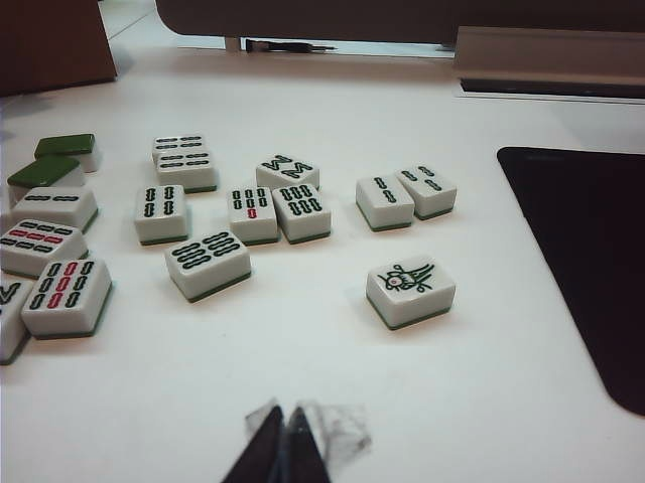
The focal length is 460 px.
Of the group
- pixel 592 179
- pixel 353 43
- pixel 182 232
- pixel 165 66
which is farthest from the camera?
pixel 353 43

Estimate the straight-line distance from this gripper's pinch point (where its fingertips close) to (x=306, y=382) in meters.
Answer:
0.147

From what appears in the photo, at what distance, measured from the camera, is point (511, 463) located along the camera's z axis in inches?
8.18

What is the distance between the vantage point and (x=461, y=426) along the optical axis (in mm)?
221

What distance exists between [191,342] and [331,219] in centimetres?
12.8

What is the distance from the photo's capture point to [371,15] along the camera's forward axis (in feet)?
2.129

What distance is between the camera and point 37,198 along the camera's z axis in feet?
1.078

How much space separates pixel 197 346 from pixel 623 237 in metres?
0.308

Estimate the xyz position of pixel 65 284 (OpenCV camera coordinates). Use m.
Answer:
(-0.151, 0.024, 0.260)

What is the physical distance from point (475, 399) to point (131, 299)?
207 millimetres

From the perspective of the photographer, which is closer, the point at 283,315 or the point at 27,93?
the point at 283,315

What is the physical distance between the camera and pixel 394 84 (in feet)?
1.954

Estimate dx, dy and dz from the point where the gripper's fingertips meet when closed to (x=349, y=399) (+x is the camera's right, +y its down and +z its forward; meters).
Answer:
(0.018, 0.041, 0.136)

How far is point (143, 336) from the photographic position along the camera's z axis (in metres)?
0.260

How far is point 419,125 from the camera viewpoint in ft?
1.627

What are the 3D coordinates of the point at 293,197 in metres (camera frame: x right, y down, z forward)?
(-0.028, -0.033, 0.337)

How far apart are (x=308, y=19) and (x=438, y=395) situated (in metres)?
0.587

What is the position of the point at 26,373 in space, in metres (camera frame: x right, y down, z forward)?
(-0.158, 0.068, 0.238)

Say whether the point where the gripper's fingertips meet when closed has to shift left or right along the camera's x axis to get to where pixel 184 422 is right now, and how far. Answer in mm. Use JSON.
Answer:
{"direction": "left", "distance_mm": 61}

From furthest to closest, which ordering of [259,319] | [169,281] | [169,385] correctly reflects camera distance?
[169,281], [259,319], [169,385]

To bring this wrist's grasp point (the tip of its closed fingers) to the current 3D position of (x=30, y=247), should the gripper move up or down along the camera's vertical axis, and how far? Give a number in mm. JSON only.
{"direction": "up", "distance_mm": 35}

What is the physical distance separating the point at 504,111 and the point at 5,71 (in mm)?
575

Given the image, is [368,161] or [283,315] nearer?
[283,315]

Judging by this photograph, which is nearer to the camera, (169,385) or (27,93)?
(169,385)

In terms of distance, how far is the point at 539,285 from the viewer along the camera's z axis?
0.300 m

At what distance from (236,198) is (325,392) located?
16.3 centimetres

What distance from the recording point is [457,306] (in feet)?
0.929
